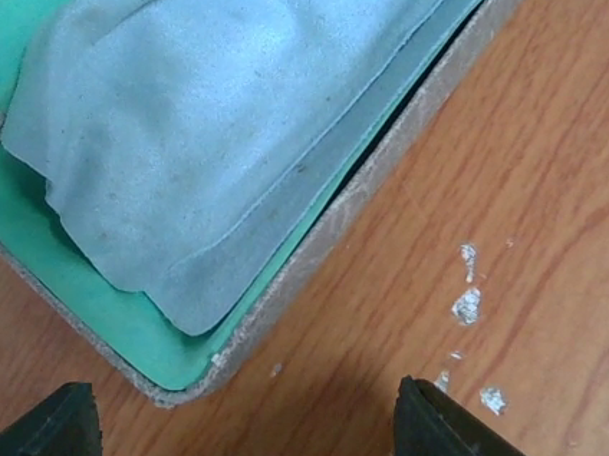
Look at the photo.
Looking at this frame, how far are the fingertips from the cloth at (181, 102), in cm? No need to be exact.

Something like 6 cm.

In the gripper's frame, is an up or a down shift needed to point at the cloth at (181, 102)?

Move the gripper up.

